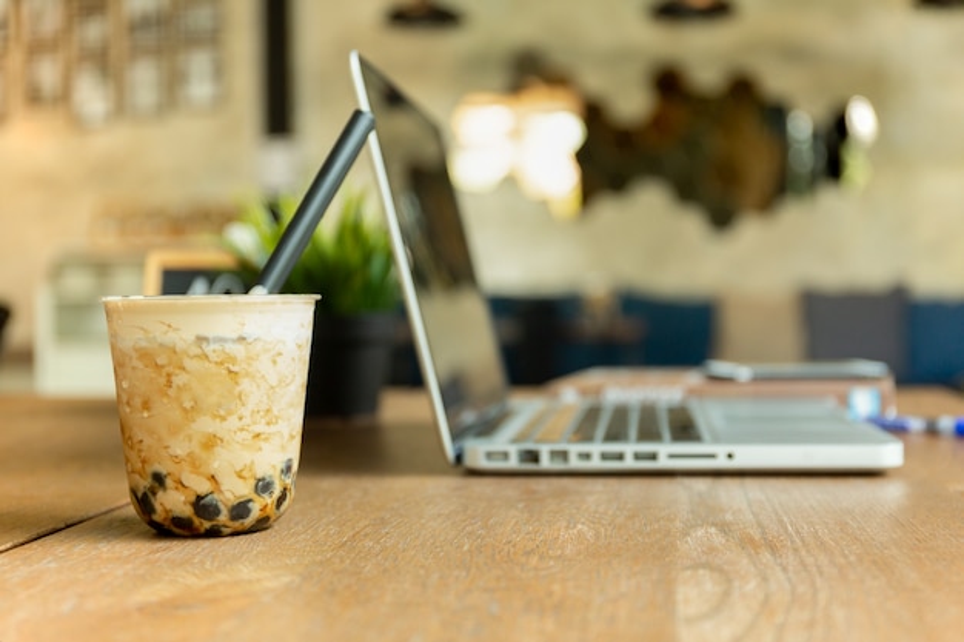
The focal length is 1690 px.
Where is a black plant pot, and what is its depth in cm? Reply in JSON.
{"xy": [348, 364], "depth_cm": 117.0}
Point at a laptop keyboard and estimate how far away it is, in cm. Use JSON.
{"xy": [610, 424], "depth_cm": 97.0}
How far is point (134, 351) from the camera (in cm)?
70.0
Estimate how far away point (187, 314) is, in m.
0.693
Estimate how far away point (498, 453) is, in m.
0.868
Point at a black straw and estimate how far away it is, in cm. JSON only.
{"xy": [314, 203], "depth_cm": 75.6}
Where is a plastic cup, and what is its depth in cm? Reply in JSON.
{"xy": [211, 405], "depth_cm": 69.7}
